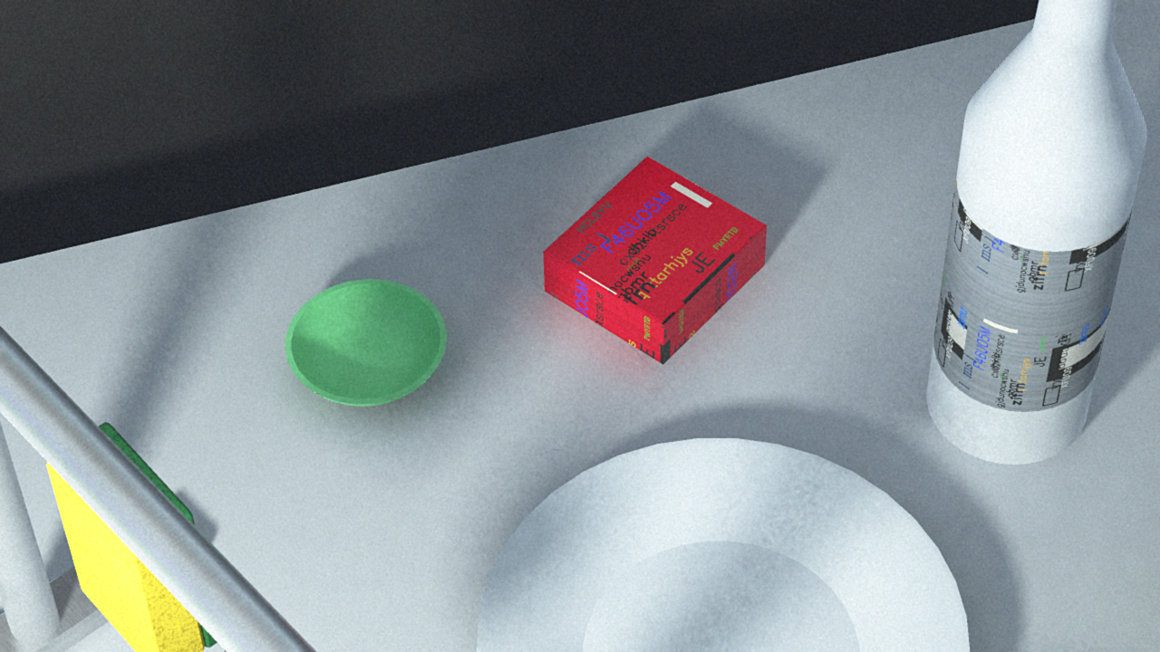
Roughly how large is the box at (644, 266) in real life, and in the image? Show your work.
Real span ≈ 8.7 cm
Edges: (591, 319), (716, 196)
Span in pixels = sqrt((716 - 591)^2 + (319 - 196)^2) = 175 px
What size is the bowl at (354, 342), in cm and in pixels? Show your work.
Real span ≈ 7.7 cm
Edges: (285, 342), (446, 342)
Span in pixels = 446 - 285 = 161 px
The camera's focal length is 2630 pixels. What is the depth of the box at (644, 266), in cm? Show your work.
Distance = focal length * real span / span in pixels = 2630 * 8.7 / 175 = 130.7 cm
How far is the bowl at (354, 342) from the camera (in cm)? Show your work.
Distance = focal length * real span / span in pixels = 2630 * 7.7 / 161 = 125.8 cm
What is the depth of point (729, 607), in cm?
116.9
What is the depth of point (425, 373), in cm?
123.8
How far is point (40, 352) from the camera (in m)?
1.274
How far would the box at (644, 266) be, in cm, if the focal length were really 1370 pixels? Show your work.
Distance = focal length * real span / span in pixels = 1370 * 8.7 / 175 = 68.1 cm
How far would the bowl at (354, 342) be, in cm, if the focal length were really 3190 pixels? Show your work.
Distance = focal length * real span / span in pixels = 3190 * 7.7 / 161 = 152.6 cm
